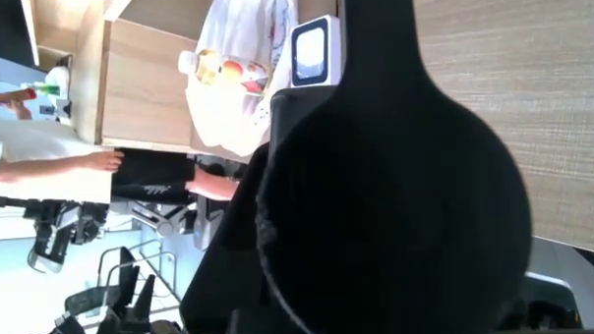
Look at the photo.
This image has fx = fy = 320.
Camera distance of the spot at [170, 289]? Estimated at 127.3 in.
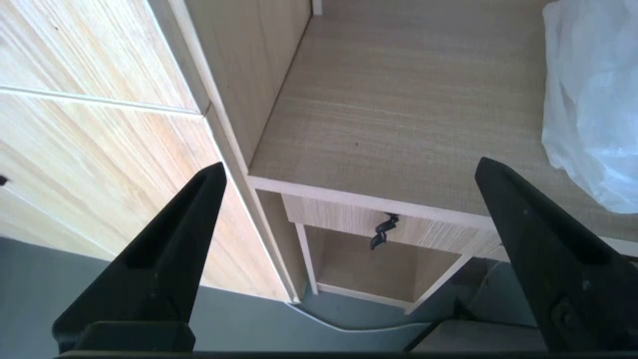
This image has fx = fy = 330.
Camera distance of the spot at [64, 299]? Estimated at 40.5 in.
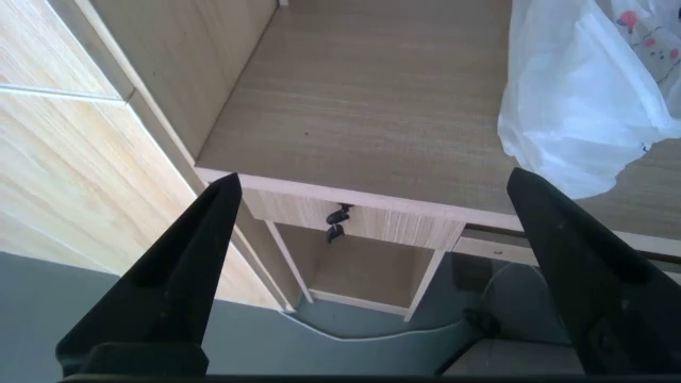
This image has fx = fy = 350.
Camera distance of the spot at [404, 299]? Estimated at 35.4 in.
